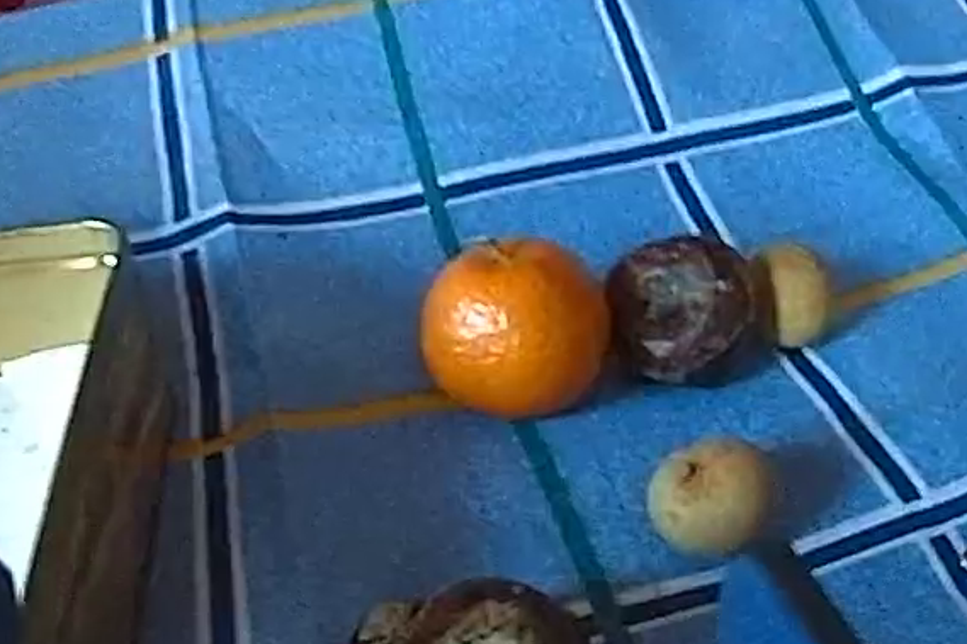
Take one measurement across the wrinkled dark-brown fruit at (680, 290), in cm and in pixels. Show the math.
Real size ≈ 3.7 cm
Opposite edges: (672, 239), (695, 381)
Size in the image = √((695 − 672)² + (381 − 239)²) = 144 px
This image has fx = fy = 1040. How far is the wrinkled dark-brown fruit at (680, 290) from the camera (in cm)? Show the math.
Distance = focal length × real size / size in the image = 1040 × 3.7 / 144 = 26.7 cm
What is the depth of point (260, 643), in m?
0.204
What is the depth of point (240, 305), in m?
0.295
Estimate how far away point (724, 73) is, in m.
0.334
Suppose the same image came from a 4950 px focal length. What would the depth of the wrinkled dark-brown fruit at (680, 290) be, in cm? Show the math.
Distance = focal length × real size / size in the image = 4950 × 3.7 / 144 = 127.2 cm
